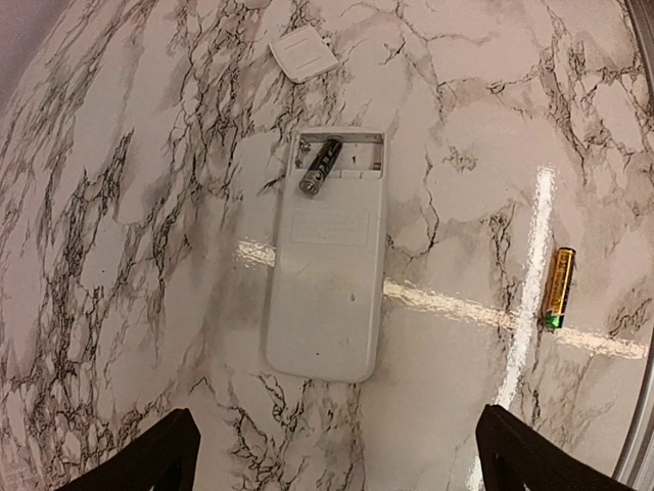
1. Estimate the left/right move needed to align the gripper with the coppery-gold battery at (x=564, y=261).
a: right 4.7 inches
b: left 4.7 inches
a
2. What advance is still needed to bring the fingertips level with the coppery-gold battery at (x=564, y=261)?
a: 1.5 inches
b: 0.8 inches
c: 2.9 inches
c
3. How much higher or lower than the tool line is the coppery-gold battery at (x=564, y=261), as seen by the wrist camera?
a: up 0.8 inches
b: down 0.8 inches
a
